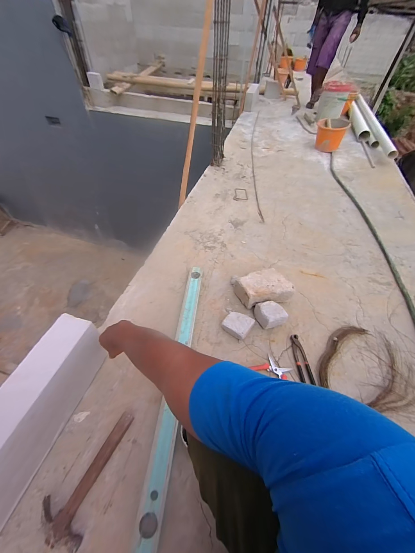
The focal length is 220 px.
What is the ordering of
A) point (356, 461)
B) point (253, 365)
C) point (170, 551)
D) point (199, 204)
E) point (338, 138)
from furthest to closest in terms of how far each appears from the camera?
point (338, 138) > point (199, 204) > point (253, 365) > point (170, 551) > point (356, 461)

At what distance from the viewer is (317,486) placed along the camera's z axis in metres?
0.163

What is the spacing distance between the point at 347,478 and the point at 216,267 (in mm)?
981

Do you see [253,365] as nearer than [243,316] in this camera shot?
Yes

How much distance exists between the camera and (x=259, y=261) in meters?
1.161

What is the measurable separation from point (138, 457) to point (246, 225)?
1181 mm

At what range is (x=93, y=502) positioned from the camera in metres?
0.554

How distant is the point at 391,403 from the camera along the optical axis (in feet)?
2.348

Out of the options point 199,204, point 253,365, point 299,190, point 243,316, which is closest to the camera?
point 253,365

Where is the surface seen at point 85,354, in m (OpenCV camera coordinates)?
(-0.356, 0.229, 0.655)

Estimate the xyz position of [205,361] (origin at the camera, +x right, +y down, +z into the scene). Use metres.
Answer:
(-0.003, 0.128, 0.337)

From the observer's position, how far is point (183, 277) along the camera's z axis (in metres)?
1.048

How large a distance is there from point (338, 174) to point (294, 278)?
142.5 cm

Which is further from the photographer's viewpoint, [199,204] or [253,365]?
[199,204]

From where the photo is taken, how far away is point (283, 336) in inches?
34.84

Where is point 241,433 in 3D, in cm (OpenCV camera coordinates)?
(3.6, 16.4, 23.4)

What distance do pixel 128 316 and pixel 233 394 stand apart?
0.723 meters

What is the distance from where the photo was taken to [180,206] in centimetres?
144.3

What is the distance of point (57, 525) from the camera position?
509 millimetres

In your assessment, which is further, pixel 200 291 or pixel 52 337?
pixel 200 291

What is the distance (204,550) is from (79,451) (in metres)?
0.389

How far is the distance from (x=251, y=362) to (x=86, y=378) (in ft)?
1.781

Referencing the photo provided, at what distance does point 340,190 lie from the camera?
1686 millimetres
